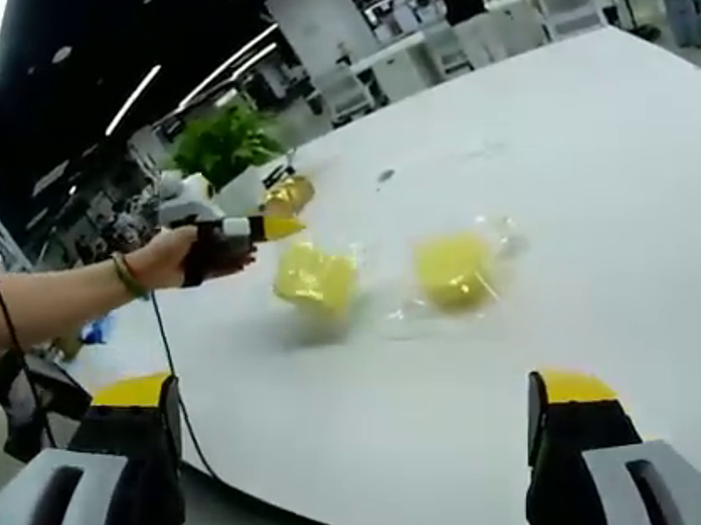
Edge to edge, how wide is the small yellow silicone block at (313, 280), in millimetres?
about 102mm
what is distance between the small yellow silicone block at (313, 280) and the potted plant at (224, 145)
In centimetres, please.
about 59.4cm
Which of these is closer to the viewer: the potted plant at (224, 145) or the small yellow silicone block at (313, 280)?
the small yellow silicone block
